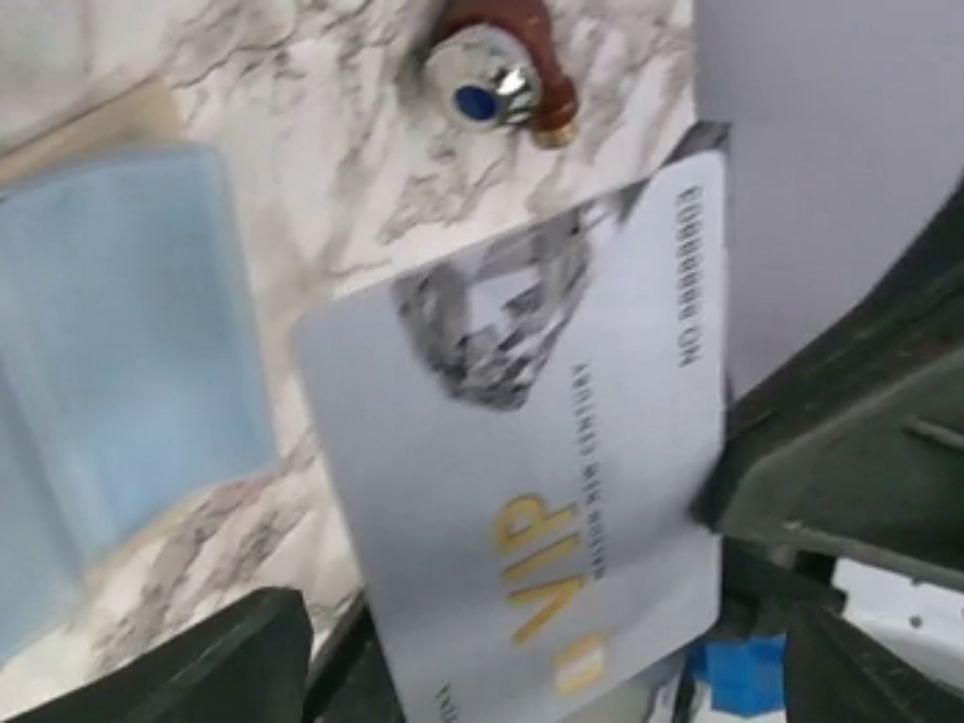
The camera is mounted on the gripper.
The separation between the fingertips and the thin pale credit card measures 4 cm.
